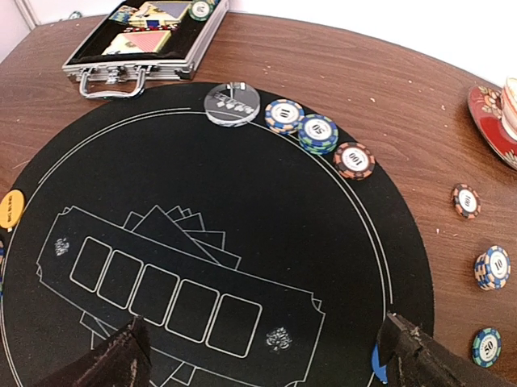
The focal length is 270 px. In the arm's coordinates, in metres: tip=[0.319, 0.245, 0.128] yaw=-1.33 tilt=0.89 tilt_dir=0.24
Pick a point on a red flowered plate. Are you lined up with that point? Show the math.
Red flowered plate: pixel (483, 98)
Where the gripper would land if lowered vertically: (266, 330)
Offset right in the image: about 0.338 m
Offset up in the image: about 0.271 m
Image right, in the arm's axes = (cos(yaw), sin(yaw)) = (cos(-1.33), sin(-1.33)) = (0.238, -0.971)
Image up, in the arm's axes = (-sin(yaw), cos(yaw)) = (0.971, 0.238)
Move = offset right * image right + offset up * image up = 0.338 * (0.238, -0.971) + 0.271 * (0.971, 0.238) = (0.344, -0.264) m
Goal = tip + move = (0.319, 0.245) + (0.344, -0.264) = (0.663, -0.019) m
Length of the move = sqrt(0.344^2 + (-0.264)^2) = 0.434 m
Lined up (within 0.02 m)? 0.434 >= 0.02, so no
